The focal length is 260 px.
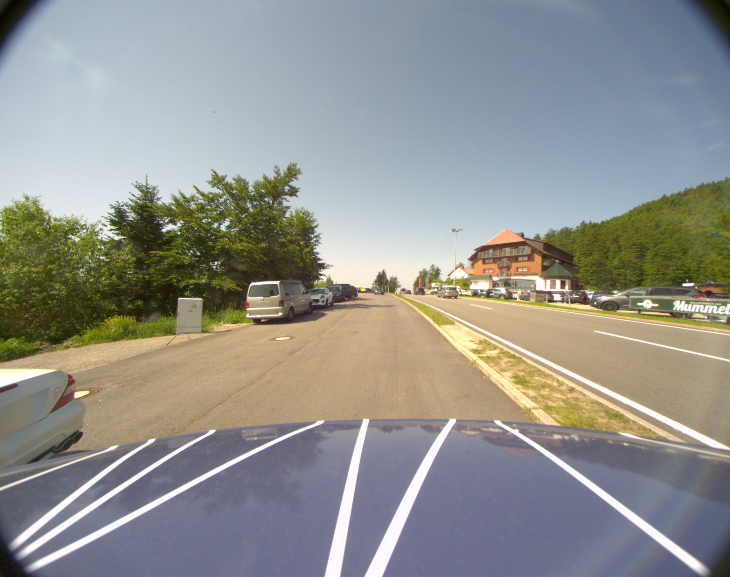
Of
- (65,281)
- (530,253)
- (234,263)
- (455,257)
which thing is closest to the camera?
(65,281)

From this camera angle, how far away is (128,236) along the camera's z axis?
13209 millimetres

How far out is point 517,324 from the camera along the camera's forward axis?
10387 millimetres

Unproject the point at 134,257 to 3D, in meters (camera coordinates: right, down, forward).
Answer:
(-12.05, -1.74, 13.32)

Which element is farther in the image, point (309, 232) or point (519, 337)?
point (309, 232)

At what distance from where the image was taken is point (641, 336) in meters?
8.01

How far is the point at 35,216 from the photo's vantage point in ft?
32.3

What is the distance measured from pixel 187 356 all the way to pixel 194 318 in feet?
10.8

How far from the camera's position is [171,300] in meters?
16.4

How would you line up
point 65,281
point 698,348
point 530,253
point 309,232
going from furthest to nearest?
point 530,253 > point 309,232 > point 65,281 > point 698,348

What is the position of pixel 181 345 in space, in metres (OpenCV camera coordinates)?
(-5.95, 1.75, 8.25)

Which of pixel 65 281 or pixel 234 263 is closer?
pixel 65 281

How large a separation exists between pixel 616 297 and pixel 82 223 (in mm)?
28339

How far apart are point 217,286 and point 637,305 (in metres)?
20.3

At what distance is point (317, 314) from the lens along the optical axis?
16.0 meters

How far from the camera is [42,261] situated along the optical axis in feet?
33.2

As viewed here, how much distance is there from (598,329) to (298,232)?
22.4m

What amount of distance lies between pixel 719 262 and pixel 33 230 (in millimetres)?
74678

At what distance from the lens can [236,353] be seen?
7034 mm

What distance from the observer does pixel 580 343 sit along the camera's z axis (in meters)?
7.03

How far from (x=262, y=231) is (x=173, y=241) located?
5148 mm

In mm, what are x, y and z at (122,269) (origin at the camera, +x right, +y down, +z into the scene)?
(-9753, -880, 10267)

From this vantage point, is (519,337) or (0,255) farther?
(0,255)
